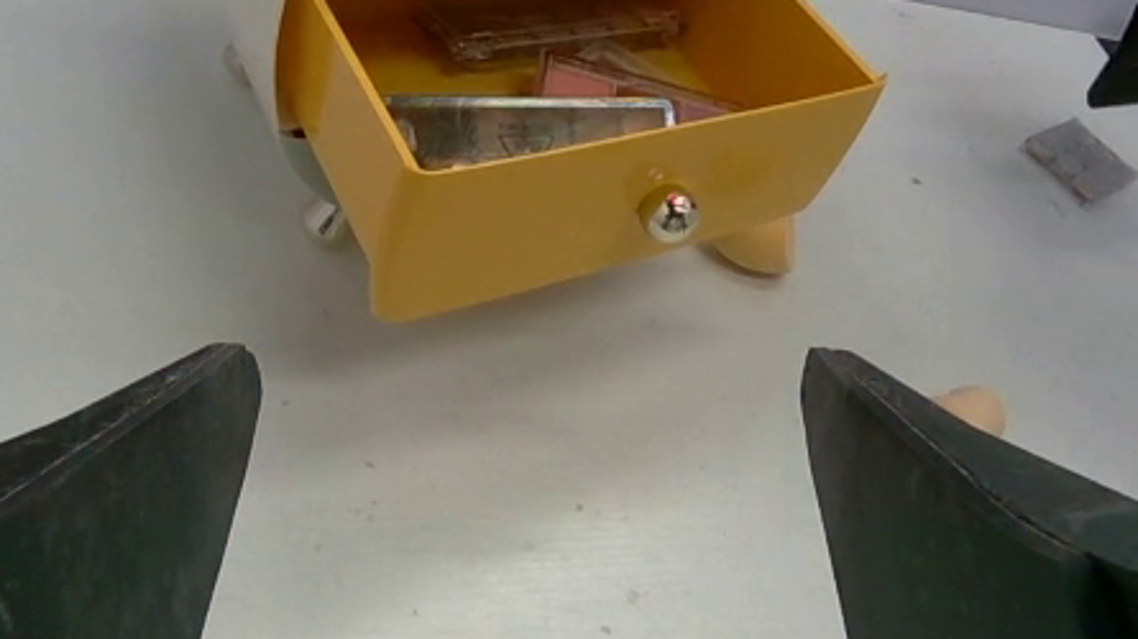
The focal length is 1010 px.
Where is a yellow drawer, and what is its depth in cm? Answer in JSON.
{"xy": [453, 238], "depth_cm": 34.7}
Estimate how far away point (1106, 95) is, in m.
0.633
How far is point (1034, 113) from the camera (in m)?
0.773
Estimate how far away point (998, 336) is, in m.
0.598
